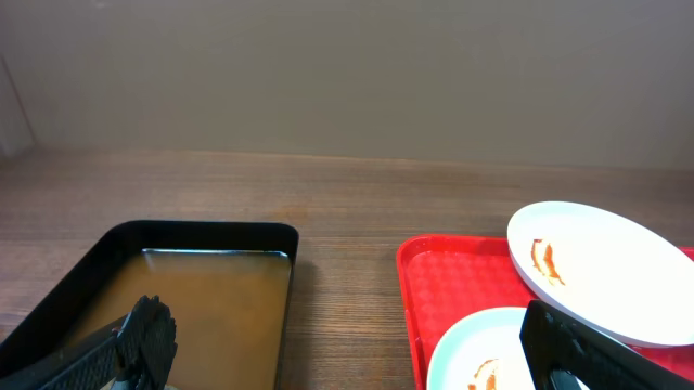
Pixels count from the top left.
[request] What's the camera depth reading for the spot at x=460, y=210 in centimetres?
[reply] 48.2
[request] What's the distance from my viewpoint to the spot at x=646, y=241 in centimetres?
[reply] 37.8
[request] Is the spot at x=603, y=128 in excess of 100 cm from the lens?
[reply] nope
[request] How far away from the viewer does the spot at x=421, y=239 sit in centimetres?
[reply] 39.1
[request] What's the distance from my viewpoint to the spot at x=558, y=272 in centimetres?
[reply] 36.4
